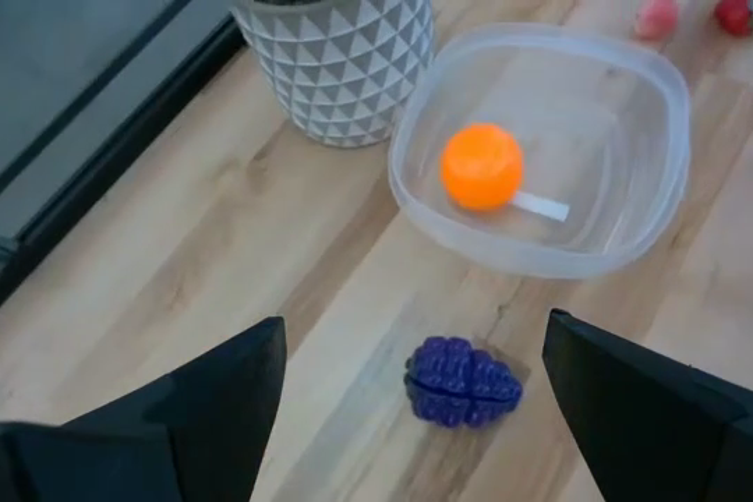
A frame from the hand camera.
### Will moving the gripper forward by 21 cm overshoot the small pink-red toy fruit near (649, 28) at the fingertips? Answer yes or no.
No.

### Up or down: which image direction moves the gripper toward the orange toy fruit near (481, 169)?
Up.

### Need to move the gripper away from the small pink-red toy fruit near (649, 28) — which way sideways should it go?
Left.

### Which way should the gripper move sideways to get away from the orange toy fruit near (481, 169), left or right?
Left.

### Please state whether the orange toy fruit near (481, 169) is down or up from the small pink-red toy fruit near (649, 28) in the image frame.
Down.

